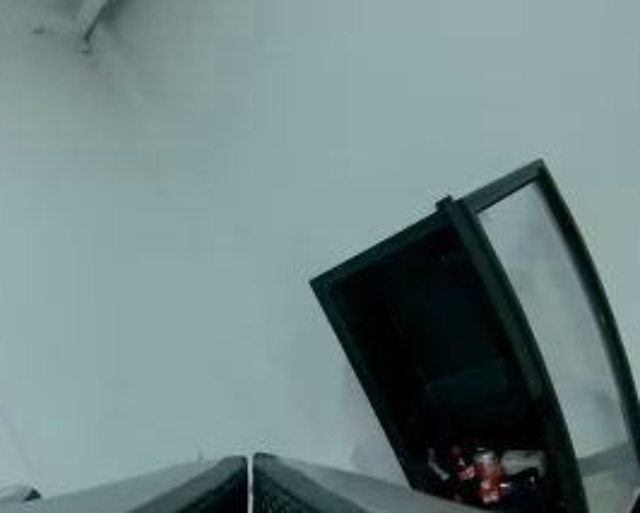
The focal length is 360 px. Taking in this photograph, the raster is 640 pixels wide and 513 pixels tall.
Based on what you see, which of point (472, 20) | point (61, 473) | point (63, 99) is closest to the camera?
point (61, 473)

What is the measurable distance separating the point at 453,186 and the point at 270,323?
2.601ft

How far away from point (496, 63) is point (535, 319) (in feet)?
2.50

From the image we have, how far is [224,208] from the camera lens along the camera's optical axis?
134.5cm

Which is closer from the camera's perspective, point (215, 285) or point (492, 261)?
point (492, 261)

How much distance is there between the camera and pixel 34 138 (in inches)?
40.31

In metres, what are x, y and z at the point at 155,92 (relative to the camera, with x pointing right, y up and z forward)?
(-0.691, 0.721, 1.392)

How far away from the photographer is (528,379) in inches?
26.81

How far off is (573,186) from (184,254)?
1.36m

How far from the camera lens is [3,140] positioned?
0.91 meters

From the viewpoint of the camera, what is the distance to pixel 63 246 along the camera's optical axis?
3.166ft

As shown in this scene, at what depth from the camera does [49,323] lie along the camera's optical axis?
82.6 centimetres

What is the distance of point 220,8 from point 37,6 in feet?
2.97

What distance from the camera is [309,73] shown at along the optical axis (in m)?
1.18

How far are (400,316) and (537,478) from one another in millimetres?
599

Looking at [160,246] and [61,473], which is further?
[160,246]

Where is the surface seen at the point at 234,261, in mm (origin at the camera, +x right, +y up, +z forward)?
(-324, -18, 1357)

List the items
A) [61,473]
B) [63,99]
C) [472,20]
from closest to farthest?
1. [61,473]
2. [472,20]
3. [63,99]

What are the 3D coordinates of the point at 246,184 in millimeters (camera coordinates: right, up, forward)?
(-266, 269, 1308)

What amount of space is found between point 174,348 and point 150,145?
88.0 cm

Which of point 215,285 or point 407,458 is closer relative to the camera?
point 407,458

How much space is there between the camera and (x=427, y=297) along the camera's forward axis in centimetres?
104.9

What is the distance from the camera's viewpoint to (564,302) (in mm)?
1032
